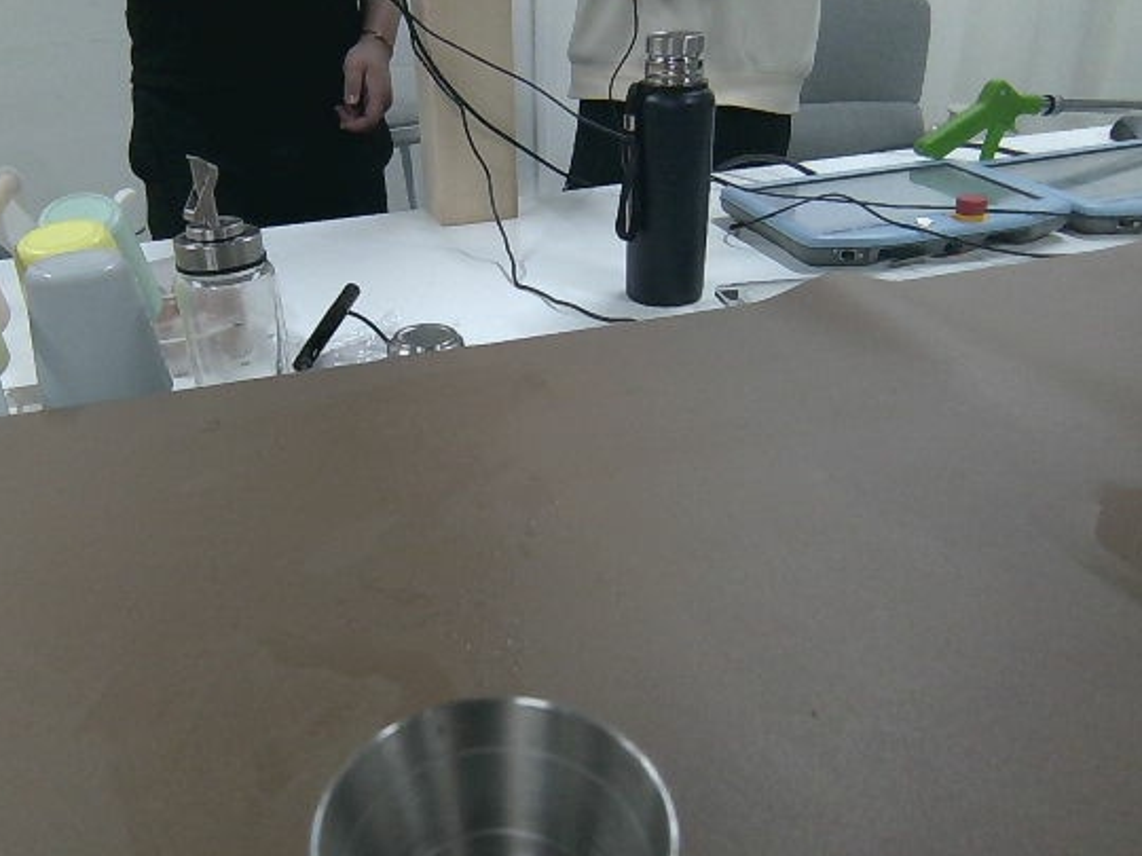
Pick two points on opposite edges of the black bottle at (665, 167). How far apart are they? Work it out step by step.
True size ~ 7.1 cm
Edges: (625, 165), (709, 171)
Size in pixels = sqrt((709 - 625)**2 + (171 - 165)**2) = 84 px
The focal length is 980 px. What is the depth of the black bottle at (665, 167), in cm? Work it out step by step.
Distance from the camera = focal length * true size / size in pixels = 980 * 7.1 / 84 = 82.8 cm
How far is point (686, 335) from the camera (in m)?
0.561
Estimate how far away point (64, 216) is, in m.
0.640
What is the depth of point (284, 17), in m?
1.348
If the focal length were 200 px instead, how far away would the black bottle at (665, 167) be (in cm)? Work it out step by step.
Distance from the camera = focal length * true size / size in pixels = 200 * 7.1 / 84 = 16.9 cm
